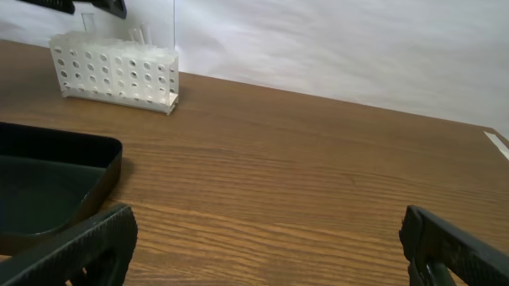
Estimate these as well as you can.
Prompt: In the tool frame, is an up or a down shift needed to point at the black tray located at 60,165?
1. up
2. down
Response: 2

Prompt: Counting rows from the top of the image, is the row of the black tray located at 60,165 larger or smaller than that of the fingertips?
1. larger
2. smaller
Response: 2

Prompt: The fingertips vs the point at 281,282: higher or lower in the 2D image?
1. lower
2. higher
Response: 2

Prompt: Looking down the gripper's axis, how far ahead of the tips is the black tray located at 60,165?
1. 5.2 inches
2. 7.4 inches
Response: 2

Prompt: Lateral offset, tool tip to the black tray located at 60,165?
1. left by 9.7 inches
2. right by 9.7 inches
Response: 1

